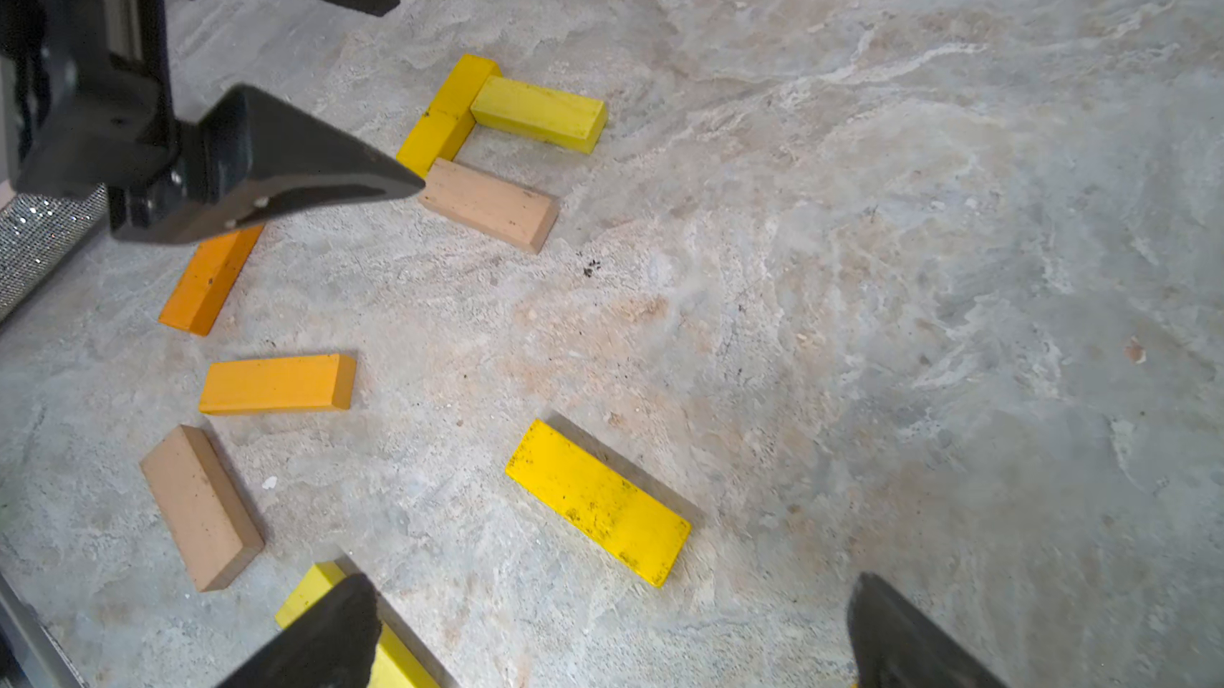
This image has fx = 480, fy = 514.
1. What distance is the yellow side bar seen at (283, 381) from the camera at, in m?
0.288
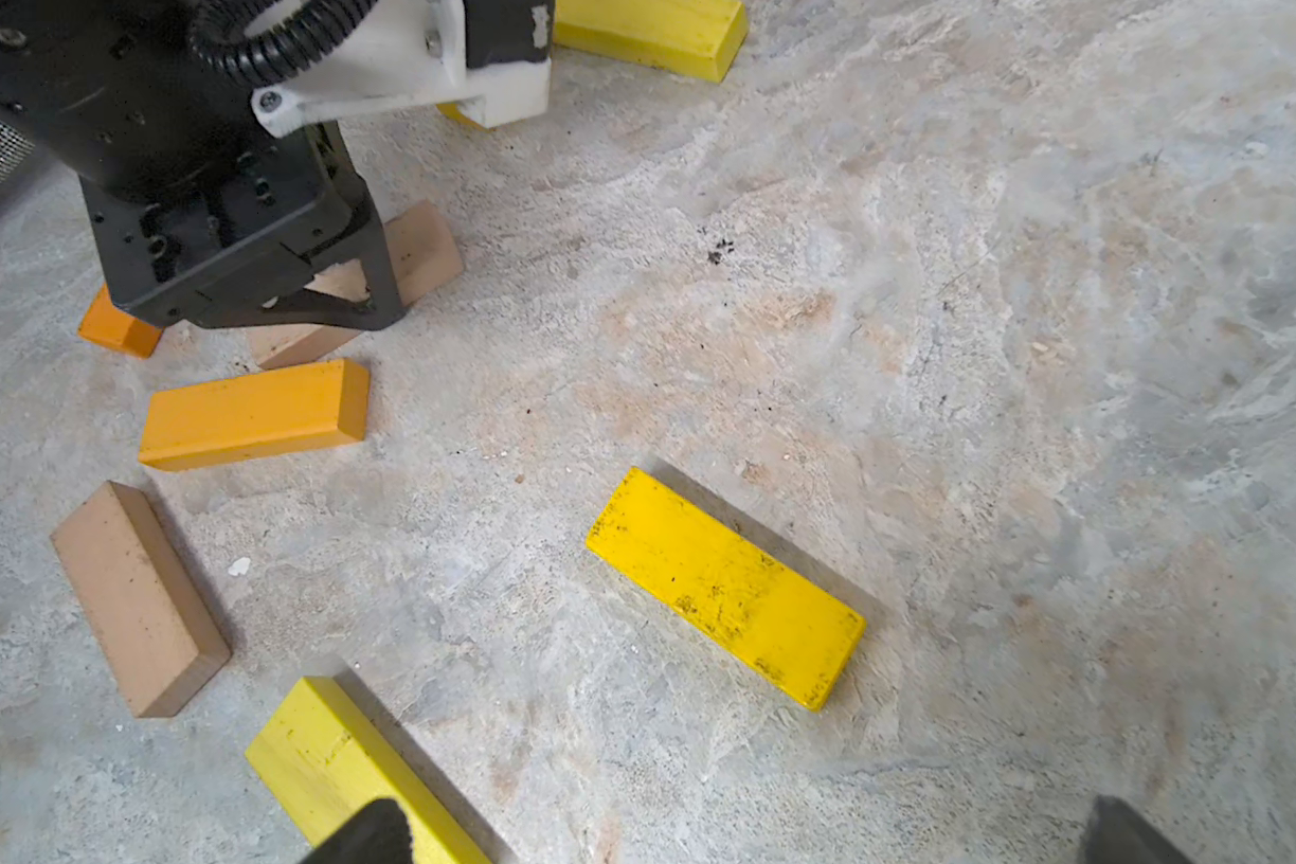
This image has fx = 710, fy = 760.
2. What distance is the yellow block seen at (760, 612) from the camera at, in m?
0.221
